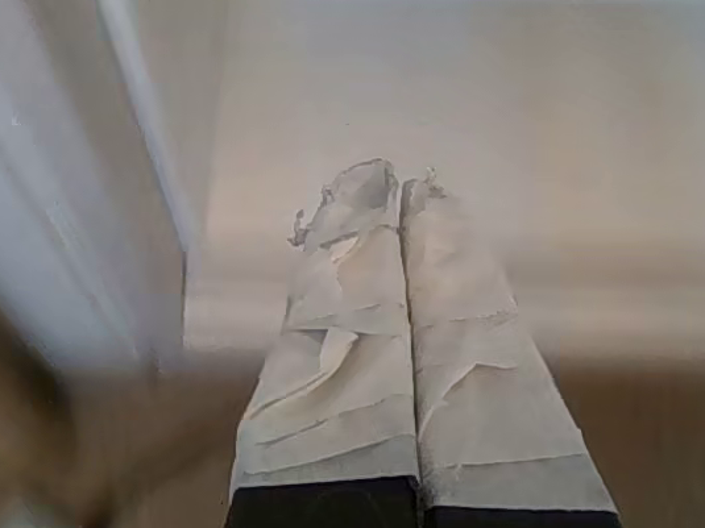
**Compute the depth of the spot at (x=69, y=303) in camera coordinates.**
The depth of the spot at (x=69, y=303) is 29.5 inches.

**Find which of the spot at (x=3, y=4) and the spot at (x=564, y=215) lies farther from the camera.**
When the spot at (x=3, y=4) and the spot at (x=564, y=215) are compared by camera distance, the farther is the spot at (x=564, y=215).

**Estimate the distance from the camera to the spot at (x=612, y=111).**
The distance between the lens and the spot at (x=612, y=111) is 42.3 inches.

